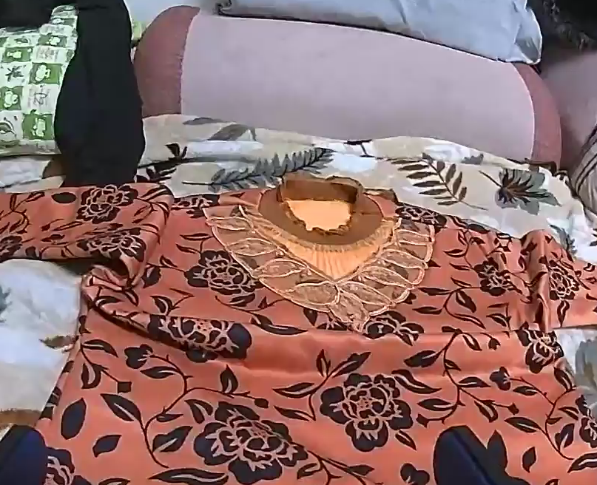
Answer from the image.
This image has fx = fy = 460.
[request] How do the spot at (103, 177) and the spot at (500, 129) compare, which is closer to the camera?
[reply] spot at (103, 177)
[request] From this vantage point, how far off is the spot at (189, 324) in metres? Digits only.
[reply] 0.340
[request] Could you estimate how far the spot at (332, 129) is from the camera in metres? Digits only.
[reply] 0.707
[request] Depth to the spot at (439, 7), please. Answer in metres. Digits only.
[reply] 0.745
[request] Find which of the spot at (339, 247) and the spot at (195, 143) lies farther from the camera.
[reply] spot at (195, 143)
